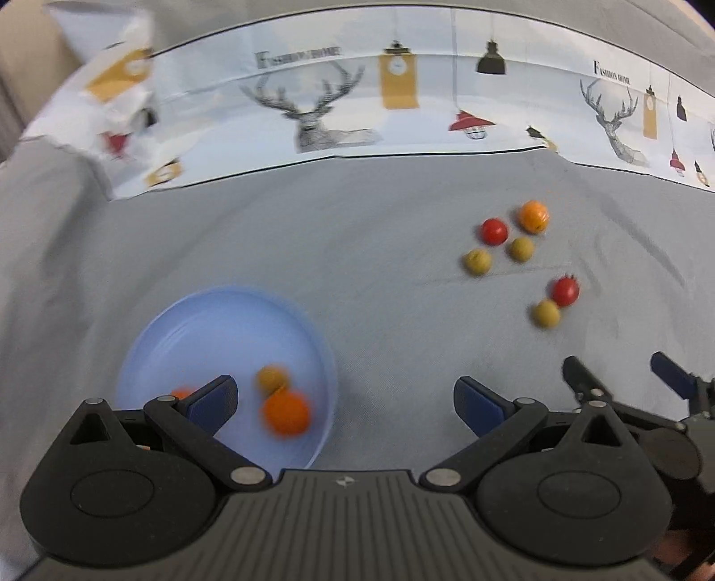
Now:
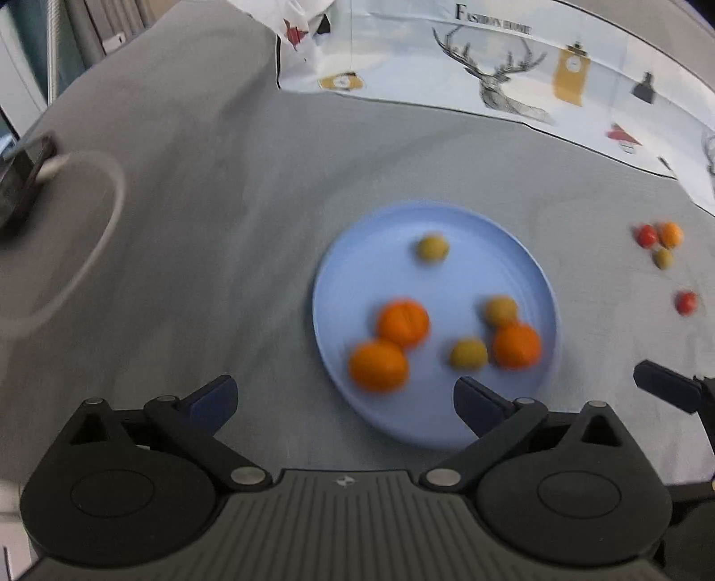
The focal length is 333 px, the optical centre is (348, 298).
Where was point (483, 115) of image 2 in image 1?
[295, 163]
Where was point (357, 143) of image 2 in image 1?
[166, 238]
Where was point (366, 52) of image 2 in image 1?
[191, 130]
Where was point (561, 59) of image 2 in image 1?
[382, 65]
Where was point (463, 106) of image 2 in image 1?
[276, 160]
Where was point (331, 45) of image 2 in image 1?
[163, 133]
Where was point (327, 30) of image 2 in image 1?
[155, 120]
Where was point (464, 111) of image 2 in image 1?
[276, 165]
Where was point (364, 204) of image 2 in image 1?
[163, 303]
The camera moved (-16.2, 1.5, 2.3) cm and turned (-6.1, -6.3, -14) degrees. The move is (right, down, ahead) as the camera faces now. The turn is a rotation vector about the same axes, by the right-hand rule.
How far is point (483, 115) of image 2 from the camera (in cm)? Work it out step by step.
In image 1: (295, 163)
Lens distortion: too large to triangulate
Estimated depth ~ 37.6 cm
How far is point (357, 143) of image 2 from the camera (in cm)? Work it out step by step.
In image 1: (166, 238)
Lens distortion: too large to triangulate
Estimated depth ~ 34.1 cm
